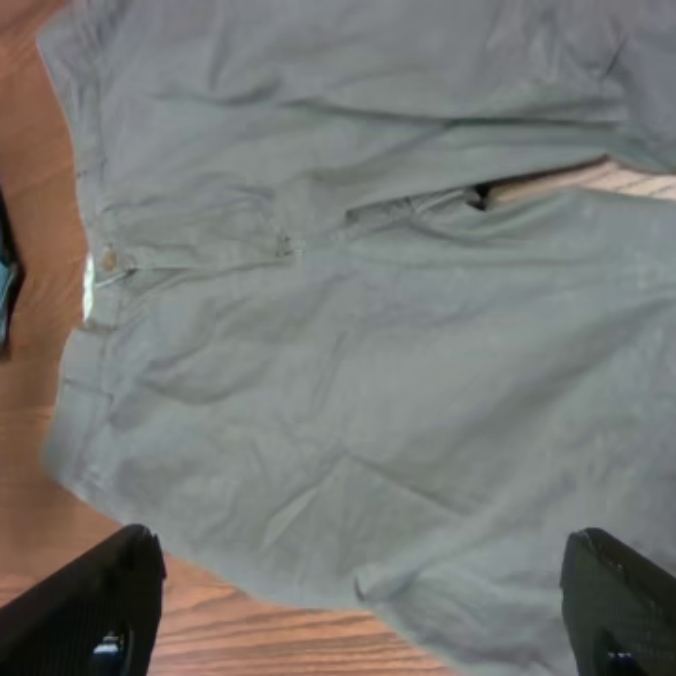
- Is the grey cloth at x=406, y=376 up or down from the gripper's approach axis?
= down
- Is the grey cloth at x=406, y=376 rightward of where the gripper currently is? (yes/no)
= yes
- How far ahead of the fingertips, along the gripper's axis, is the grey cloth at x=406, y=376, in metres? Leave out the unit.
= 0.273
